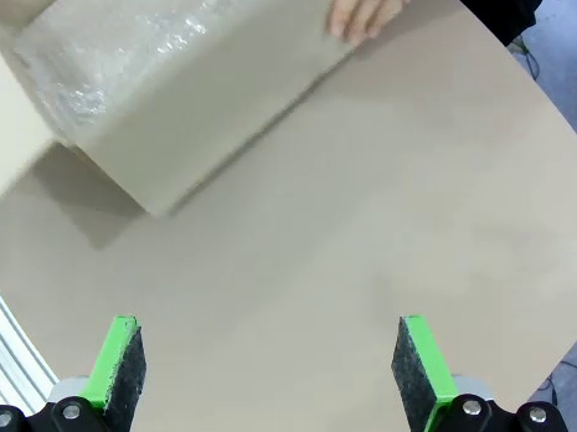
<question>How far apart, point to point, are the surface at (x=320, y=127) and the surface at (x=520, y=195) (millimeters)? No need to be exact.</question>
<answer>224mm</answer>
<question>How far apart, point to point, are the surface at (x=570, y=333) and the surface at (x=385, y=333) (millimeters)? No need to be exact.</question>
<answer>222mm</answer>
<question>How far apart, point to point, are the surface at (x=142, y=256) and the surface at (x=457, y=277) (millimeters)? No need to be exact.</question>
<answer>306mm</answer>
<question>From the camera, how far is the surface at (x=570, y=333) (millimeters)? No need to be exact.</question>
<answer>419mm</answer>
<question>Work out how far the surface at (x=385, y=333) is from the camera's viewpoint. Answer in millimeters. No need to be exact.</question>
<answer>411mm</answer>
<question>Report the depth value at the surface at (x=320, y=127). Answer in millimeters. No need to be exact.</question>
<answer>433mm</answer>
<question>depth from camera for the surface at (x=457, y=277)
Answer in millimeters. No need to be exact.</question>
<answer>420mm</answer>
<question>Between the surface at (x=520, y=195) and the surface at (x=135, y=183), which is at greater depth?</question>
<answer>the surface at (x=520, y=195)</answer>
